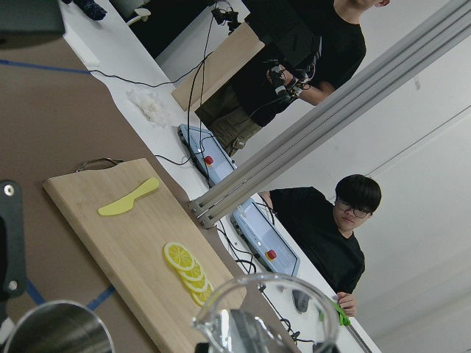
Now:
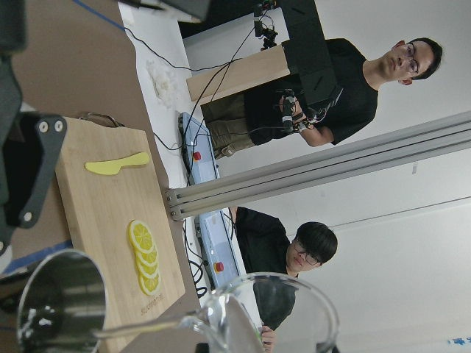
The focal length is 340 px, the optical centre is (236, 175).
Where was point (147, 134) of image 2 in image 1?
[149, 160]
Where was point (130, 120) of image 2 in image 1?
[127, 153]
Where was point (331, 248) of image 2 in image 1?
[375, 194]
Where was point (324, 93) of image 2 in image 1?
[304, 49]
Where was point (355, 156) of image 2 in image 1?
[353, 96]
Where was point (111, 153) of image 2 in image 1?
[119, 191]
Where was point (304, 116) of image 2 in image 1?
[296, 80]
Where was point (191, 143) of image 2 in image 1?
[199, 150]
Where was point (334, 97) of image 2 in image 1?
[316, 48]
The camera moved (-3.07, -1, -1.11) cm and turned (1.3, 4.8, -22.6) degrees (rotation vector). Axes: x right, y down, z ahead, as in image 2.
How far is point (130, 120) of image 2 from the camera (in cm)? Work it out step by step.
Match in image 1: (127, 153)
Lens distortion: small
Corrected for the turn = (127, 153) rotated by (-1.3, -4.8, 22.6) degrees = (112, 113)
Parallax in x = 112 - 130 = -18 px
Pixels from centre = 112 - 236 = -124 px
Depth = (focal length * move right - pixels from centre * move ahead) / parallax = (340 * (-3.07) - (-124) * (-1.11)) / (-18) = (-1043.8 - 137.64) / (-18) = -1181.44 / (-18) = 65.6 cm
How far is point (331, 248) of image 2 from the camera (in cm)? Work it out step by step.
Match in image 1: (375, 194)
Lens distortion: small
Corrected for the turn = (375, 194) rotated by (-1.3, -4.8, 22.6) degrees = (325, 246)
Parallax in x = 325 - 331 = -6 px, too small to triangulate
Depth ~ 159.2 cm
